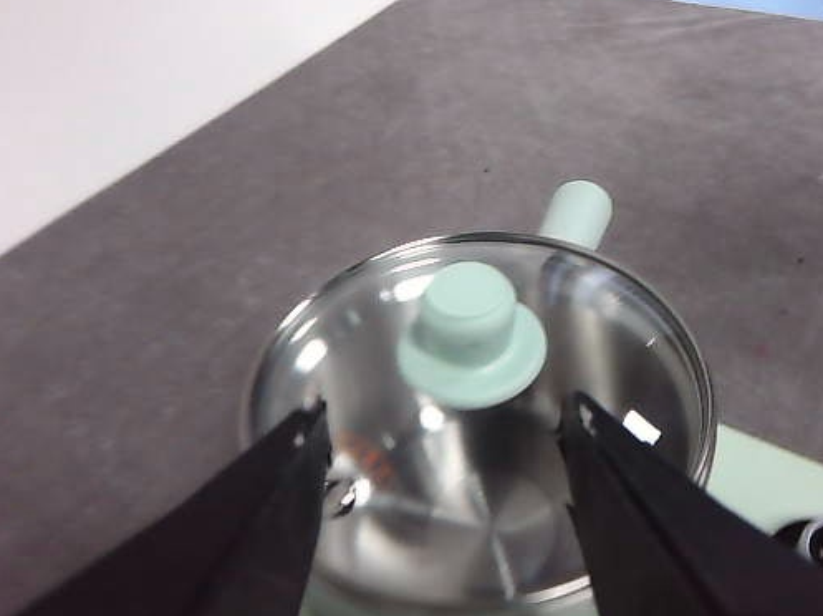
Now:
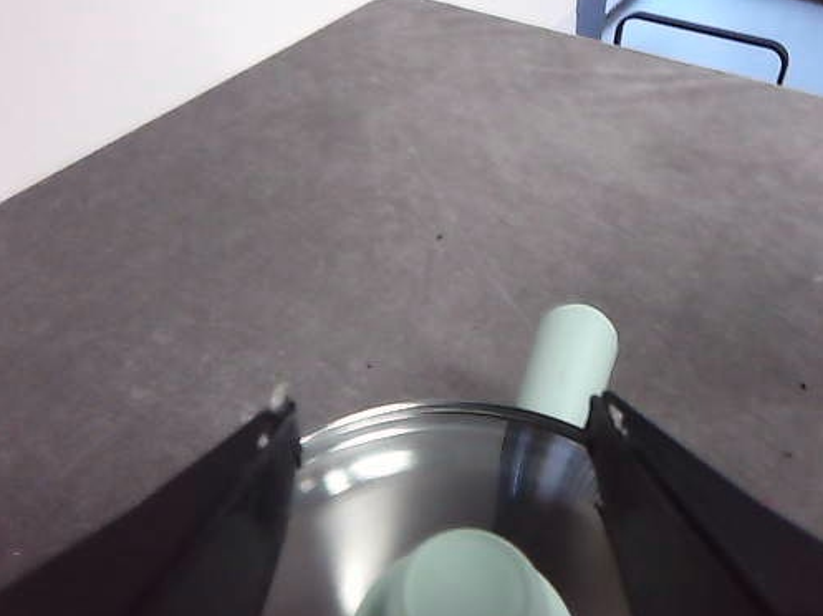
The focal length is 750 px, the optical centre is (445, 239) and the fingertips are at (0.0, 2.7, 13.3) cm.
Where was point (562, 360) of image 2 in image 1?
[565, 218]
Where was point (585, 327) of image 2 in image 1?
[585, 194]
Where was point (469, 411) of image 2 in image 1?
[490, 243]
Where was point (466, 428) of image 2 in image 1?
[488, 251]
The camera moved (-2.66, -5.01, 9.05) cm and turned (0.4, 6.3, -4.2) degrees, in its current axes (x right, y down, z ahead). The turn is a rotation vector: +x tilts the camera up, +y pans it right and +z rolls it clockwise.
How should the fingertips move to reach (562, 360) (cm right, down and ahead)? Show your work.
Same point in image 1: (565, 218)
Lens distortion: small
Corrected for the turn = (565, 218) rotated by (-0.4, -6.3, 4.2) degrees = (483, 229)
Parallax in y = 229 − 360 = -131 px
Pixels from centre = 229 − 239 = -10 px
Depth = (focal length × move down − pixels from centre × move ahead) / parallax = (750 × (-5.01) − (-10) × 9.05) / (-131) = (-3757.5 − (-90.5)) / (-131) = -3667 / (-131) = 28.0 cm
Right of the camera = (x − centre x) × depth / focal length = (562 − 445) × 28.0 / 750 = 4.4 cm
Down from the camera = (y − centre y) × depth / focal length = (360 − 239) × 28.0 / 750 = 4.5 cm
From the fingertips = (right, down, depth) − fingertips = (4.4, 4.5, 28.0) − (0.0, 2.7, 13.3) = (4.4, 1.8, 14.7) cm
Between the fingers? no
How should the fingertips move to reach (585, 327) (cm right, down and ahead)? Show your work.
Same point in image 1: (585, 194)
Lens distortion: small
Corrected for the turn = (585, 194) rotated by (-0.4, -6.3, 4.2) degrees = (504, 207)
Parallax in y = 207 − 327 = -120 px
Pixels from centre = 207 − 239 = -32 px
Depth = (focal length × move down − pixels from centre × move ahead) / parallax = (750 × (-5.01) − (-32) × 9.05) / (-120) = (-3757.5 − (-289.6)) / (-120) = -3467.9 / (-120) = 28.9 cm
Right of the camera = (x − centre x) × depth / focal length = (585 − 445) × 28.9 / 750 = 5.4 cm
Down from the camera = (y − centre y) × depth / focal length = (327 − 239) × 28.9 / 750 = 3.4 cm
From the fingertips = (right, down, depth) − fingertips = (5.4, 3.4, 28.9) − (0.0, 2.7, 13.3) = (5.4, 0.7, 15.6) cm
Between the fingers? no
